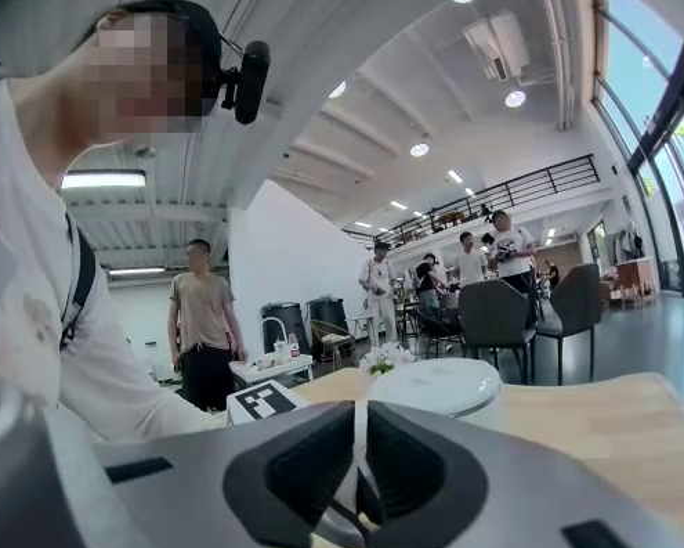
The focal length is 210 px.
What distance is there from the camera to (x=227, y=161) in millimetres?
2136

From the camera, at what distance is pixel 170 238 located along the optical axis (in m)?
3.35

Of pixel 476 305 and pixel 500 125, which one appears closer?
pixel 476 305

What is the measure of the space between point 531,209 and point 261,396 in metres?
6.56

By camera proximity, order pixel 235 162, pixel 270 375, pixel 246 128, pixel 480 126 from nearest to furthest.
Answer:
pixel 270 375 < pixel 246 128 < pixel 235 162 < pixel 480 126

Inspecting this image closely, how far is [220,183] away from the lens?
2458 millimetres

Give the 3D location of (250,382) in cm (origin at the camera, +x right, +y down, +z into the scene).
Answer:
(-64.7, 73.6, 127.8)

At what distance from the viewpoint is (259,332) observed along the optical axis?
8.888ft

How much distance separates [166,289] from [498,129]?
30.809 ft

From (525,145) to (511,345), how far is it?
6258 mm

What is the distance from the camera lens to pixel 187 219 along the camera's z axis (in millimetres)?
2672

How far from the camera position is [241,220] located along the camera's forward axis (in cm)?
279.7

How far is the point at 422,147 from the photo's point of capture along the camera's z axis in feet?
16.90

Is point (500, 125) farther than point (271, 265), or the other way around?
point (500, 125)

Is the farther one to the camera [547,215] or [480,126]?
[480,126]

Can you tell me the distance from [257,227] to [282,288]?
103.2cm

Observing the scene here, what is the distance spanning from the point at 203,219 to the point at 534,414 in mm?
3767

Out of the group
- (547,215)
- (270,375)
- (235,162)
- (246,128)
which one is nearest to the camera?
(270,375)

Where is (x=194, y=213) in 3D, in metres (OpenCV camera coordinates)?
(-2.164, -0.915, 2.730)

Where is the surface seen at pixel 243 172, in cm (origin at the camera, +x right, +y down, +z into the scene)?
(-112.8, -117.6, 221.6)

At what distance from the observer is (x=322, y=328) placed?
2719 millimetres

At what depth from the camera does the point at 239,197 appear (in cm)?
250.8

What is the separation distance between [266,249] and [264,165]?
1.43 meters
